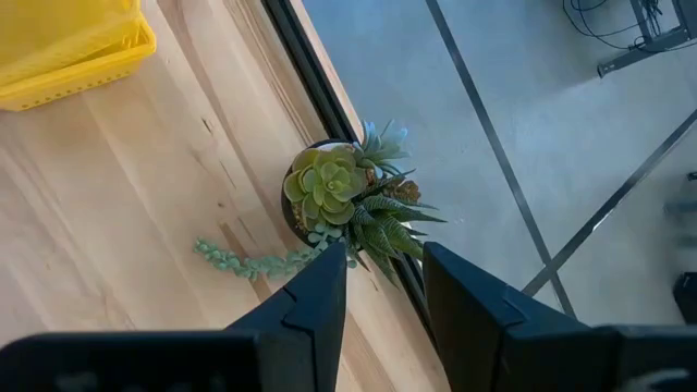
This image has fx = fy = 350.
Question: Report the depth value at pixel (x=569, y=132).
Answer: 218.9 cm

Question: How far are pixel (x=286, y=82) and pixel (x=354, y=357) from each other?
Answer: 29.5 cm

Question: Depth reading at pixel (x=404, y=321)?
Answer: 39.6 cm

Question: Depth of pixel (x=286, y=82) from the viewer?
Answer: 37.2 cm

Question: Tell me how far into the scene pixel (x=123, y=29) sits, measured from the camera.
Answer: 24.8 cm

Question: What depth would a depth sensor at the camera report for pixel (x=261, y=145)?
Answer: 34.8 cm

